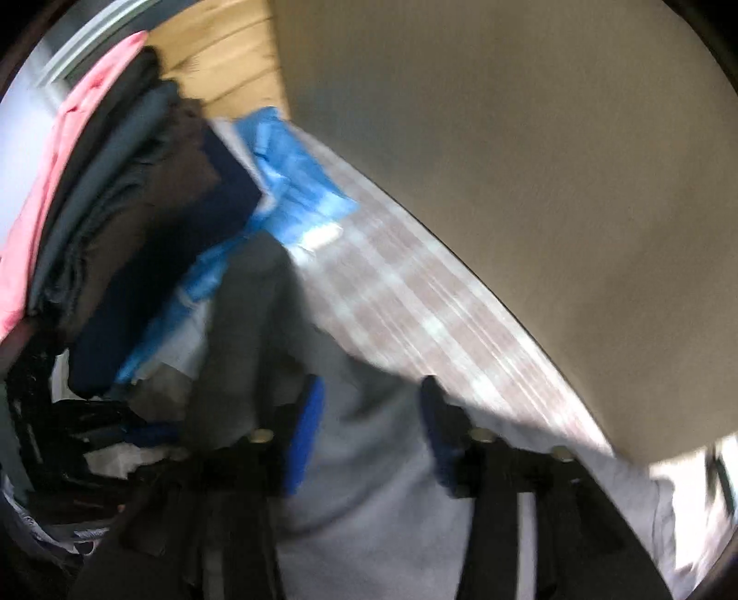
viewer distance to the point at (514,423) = 5.5 in
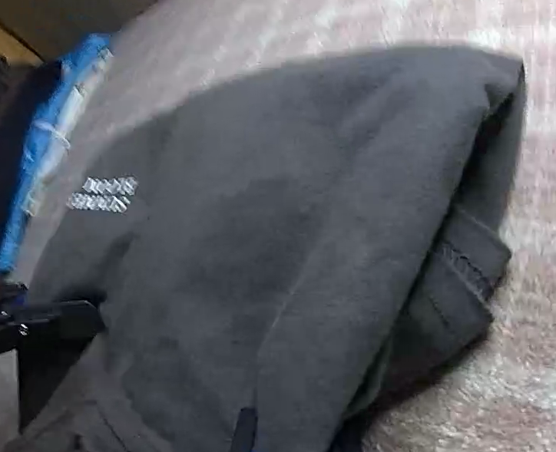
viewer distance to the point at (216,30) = 13.9 in
